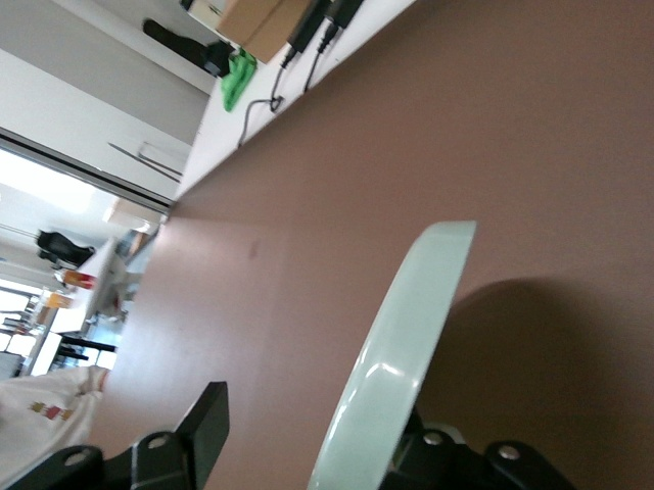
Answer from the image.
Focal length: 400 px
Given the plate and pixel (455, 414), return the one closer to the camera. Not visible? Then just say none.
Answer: The plate
